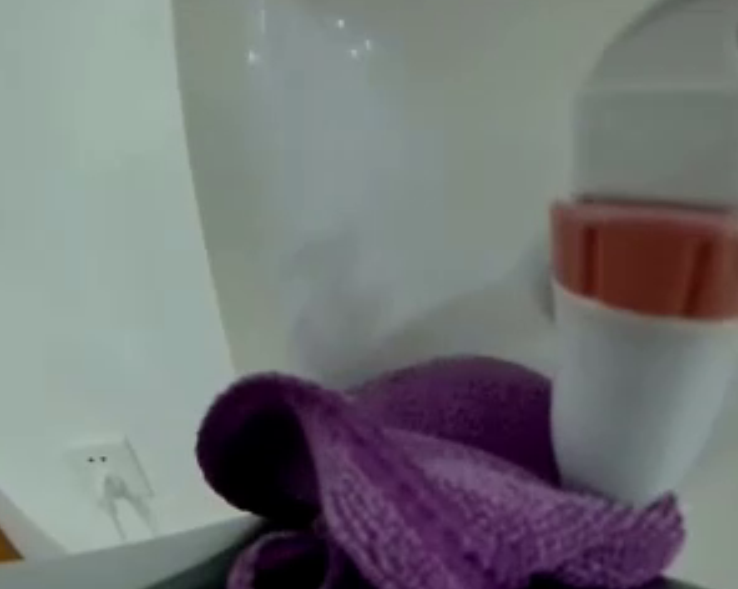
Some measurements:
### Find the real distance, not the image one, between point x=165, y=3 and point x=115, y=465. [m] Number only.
0.494

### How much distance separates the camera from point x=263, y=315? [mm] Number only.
371

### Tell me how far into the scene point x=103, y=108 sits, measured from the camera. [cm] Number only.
28.3

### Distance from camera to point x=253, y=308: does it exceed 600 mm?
No.

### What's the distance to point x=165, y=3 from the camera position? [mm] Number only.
270

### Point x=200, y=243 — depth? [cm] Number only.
34.0

